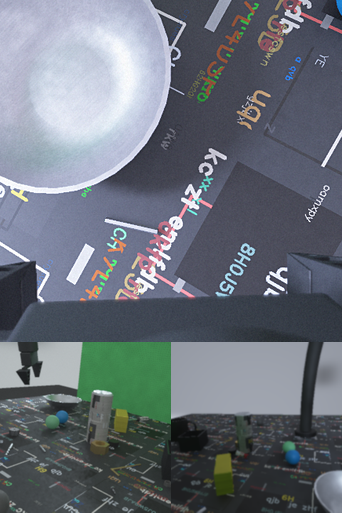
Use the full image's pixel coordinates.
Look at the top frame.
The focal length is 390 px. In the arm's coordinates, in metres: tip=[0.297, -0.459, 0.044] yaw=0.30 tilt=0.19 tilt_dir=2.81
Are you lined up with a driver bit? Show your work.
Driver bit: pixel (131, 225)
Going straight down, the gripper lands at: (175, 237)
Offset right in the image ≈ -0.028 m
Offset up in the image ≈ 0.009 m
Image right, in the arm's axes = (cos(yaw), sin(yaw)) = (cos(0.30), sin(0.30)) = (0.955, 0.296)
Image up, in the arm's axes = (-sin(yaw), cos(yaw)) = (-0.296, 0.955)
Move = offset right × image right + offset up × image up = -0.028 × (0.955, 0.296) + 0.009 × (-0.296, 0.955) = (-0.029, 0.000) m
New position = tip + move = (0.297, -0.459) + (-0.029, 0.000) = (0.268, -0.459) m
Distance to move = √((-0.029)² + 0.000²) = 0.029 m
Lined up (within 0.02 m)? 0.029 ≥ 0.02, so no
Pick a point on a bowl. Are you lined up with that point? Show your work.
Bowl: pixel (55, 77)
Going straight down, the gripper lands at: (175, 237)
Offset right in the image ≈ -0.077 m
Offset up in the image ≈ 0.110 m
Image right, in the arm's axes = (cos(yaw), sin(yaw)) = (cos(0.30), sin(0.30)) = (0.955, 0.296)
Image up, in the arm's axes = (-sin(yaw), cos(yaw)) = (-0.296, 0.955)
Move = offset right × image right + offset up × image up = -0.077 × (0.955, 0.296) + 0.110 × (-0.296, 0.955) = (-0.106, 0.082) m
New position = tip + move = (0.297, -0.459) + (-0.106, 0.082) = (0.191, -0.377) m
Distance to move = √((-0.106)² + 0.082²) = 0.134 m
Lined up (within 0.02 m)? 0.134 ≥ 0.02, so no
